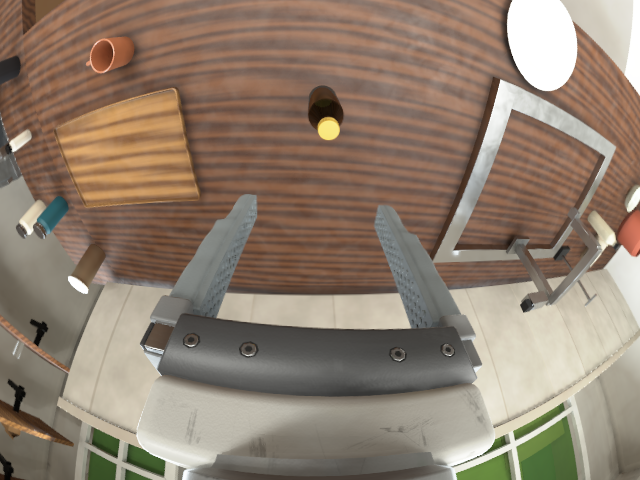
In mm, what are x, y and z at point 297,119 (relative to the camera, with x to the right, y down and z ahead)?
(-48, -257, 492)

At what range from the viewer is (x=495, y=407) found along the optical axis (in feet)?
1.80

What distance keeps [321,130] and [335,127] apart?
0.02 meters

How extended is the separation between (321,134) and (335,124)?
0.02 meters

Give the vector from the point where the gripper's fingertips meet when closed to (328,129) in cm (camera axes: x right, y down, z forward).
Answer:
(1.3, -12.2, 13.3)

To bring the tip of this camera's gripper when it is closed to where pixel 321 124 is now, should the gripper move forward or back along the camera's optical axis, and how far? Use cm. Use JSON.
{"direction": "forward", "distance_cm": 12.8}

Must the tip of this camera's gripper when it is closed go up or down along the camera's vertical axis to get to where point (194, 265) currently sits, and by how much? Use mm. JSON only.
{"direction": "down", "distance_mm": 30}

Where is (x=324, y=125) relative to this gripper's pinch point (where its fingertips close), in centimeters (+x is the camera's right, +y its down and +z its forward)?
(0.8, -12.5, 12.9)

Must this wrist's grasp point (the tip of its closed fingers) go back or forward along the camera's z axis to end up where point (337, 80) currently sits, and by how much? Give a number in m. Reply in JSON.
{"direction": "forward", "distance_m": 0.267}

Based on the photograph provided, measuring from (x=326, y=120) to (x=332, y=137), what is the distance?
0.97 inches

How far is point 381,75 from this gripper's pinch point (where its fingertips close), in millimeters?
426

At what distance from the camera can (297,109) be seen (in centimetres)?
47.6

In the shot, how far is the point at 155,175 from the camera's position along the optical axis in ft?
1.81

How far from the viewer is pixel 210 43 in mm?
358

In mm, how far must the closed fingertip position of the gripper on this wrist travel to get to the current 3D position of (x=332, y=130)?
181

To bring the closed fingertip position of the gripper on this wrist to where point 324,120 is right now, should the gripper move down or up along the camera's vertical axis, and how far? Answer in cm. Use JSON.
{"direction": "up", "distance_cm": 13.2}

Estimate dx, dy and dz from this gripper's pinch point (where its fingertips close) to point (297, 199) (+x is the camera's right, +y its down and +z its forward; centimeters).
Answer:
(-5.6, -8.4, 47.1)

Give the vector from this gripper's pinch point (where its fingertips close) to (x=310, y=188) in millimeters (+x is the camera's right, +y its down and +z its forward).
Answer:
(-22, -108, 449)

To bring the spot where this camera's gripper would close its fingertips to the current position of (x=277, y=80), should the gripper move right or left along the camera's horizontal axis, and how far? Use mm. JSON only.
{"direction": "left", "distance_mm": 83}

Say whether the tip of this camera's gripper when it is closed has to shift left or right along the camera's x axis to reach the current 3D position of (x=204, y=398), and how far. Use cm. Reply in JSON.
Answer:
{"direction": "left", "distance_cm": 2.2}
